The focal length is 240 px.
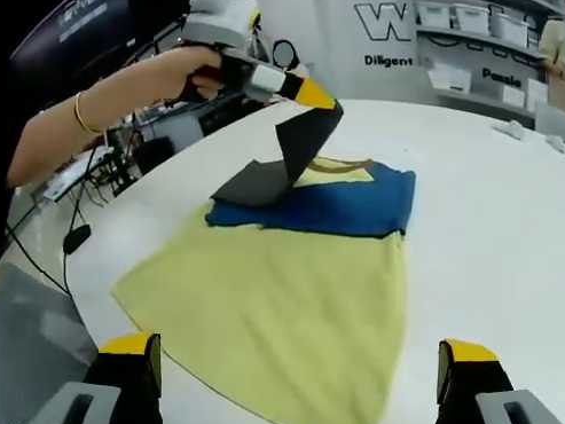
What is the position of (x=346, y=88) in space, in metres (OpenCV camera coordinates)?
(0.694, -1.393, 2.399)

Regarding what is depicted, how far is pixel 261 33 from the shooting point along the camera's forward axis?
6.923 ft

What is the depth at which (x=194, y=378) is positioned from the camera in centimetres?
17.1

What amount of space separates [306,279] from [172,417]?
0.20 meters

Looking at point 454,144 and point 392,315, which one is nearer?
point 392,315

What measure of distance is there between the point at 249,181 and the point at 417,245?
0.31m

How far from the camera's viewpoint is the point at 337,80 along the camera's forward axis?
94.35 inches

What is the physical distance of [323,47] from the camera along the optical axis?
206.2cm

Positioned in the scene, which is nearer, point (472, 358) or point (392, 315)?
point (472, 358)

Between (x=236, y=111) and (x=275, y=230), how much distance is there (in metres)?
2.30

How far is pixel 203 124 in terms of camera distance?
6.900ft

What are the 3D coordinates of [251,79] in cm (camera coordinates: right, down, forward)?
(-3.0, -12.5, 20.3)

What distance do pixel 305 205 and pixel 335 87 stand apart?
8.518 feet

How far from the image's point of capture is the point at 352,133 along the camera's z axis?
23.37 inches

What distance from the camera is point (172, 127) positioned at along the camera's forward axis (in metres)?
2.24

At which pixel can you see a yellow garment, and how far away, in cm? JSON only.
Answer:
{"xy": [293, 298], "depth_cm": 22.9}

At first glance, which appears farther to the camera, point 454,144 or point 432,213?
point 454,144

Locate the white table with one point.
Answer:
(511, 229)

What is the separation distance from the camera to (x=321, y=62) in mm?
2169

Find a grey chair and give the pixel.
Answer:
[24,332]
